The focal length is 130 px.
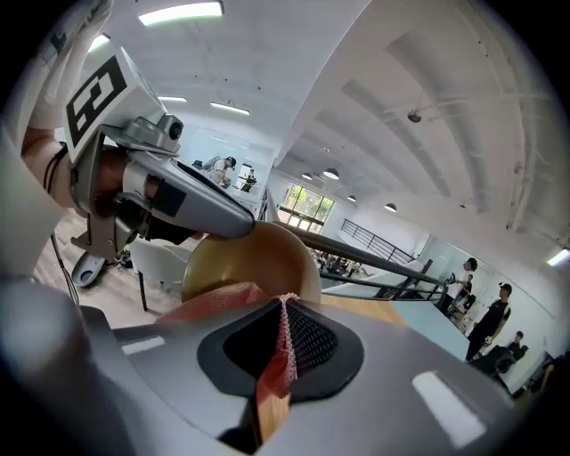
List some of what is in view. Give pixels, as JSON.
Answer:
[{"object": "cloth", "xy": [280, 354]}]

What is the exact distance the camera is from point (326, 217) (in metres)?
8.30

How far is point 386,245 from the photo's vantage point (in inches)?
224.55

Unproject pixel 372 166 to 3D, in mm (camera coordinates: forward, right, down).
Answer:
(4728, 3675, -2682)

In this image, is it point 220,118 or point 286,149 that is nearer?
point 286,149

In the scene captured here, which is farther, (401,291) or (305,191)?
(305,191)

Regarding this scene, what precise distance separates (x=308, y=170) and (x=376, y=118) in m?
4.70

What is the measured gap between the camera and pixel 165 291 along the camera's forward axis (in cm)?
98.2

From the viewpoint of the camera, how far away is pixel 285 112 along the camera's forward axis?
365.8 centimetres

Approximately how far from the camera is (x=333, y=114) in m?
2.95

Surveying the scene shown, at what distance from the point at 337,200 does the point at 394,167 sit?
411.6 cm

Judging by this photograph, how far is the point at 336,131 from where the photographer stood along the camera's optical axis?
3.67 m

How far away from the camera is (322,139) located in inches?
172.58

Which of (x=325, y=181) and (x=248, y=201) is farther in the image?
(x=325, y=181)

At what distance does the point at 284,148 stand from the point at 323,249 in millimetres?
3384

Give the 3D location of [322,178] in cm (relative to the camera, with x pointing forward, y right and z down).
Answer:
(707.8, 212.9, -293.5)

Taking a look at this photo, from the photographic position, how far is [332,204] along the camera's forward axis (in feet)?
26.49

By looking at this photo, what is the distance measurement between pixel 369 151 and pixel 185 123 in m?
7.05
